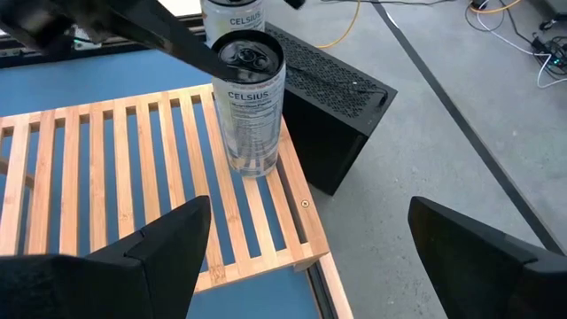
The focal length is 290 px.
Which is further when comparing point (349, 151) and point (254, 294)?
point (349, 151)

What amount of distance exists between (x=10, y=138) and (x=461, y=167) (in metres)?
1.742

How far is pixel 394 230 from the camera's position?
4.356 feet

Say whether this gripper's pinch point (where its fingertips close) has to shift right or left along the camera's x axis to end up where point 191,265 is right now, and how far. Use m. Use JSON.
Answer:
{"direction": "left", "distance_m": 0.040}

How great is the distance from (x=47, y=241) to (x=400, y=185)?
1.422m

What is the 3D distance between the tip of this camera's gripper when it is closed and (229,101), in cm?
13.0

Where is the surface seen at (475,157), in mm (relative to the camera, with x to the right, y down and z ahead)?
(1046, -20, 1568)

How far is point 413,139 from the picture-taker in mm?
1592

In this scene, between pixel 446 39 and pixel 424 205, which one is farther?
pixel 446 39

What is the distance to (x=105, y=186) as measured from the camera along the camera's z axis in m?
0.311

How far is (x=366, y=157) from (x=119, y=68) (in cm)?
121.3

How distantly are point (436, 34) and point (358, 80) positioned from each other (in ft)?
4.859

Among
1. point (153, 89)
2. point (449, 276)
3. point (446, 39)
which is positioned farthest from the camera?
point (446, 39)

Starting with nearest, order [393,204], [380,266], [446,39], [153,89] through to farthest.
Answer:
[153,89] < [380,266] < [393,204] < [446,39]

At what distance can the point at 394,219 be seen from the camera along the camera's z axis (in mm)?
1357

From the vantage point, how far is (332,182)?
1.254m

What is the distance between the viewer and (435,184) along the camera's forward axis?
146.6 cm

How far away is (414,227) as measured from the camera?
0.101 meters

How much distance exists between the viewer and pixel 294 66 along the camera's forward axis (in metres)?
1.006

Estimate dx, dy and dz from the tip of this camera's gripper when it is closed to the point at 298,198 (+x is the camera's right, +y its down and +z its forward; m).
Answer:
(0.002, 0.023, 0.211)

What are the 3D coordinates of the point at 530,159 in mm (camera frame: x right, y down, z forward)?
(1374, -5, 1589)

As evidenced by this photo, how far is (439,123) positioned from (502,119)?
42.6 cm

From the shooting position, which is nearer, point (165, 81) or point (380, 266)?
point (165, 81)

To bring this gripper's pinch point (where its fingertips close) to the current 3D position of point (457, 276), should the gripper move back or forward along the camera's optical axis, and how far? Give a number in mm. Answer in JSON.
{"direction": "back", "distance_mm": 30}

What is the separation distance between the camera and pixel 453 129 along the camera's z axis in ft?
5.402

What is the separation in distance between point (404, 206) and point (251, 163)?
1280 millimetres

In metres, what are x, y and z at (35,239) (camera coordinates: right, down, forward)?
(-0.247, 0.078, 0.277)
